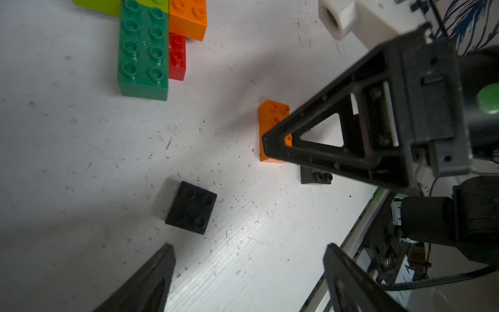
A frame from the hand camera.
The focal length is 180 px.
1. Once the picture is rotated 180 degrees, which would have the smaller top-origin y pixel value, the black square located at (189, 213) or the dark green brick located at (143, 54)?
the black square
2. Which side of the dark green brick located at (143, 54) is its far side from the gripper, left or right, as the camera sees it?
left
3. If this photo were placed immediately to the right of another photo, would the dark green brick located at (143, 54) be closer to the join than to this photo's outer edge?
yes
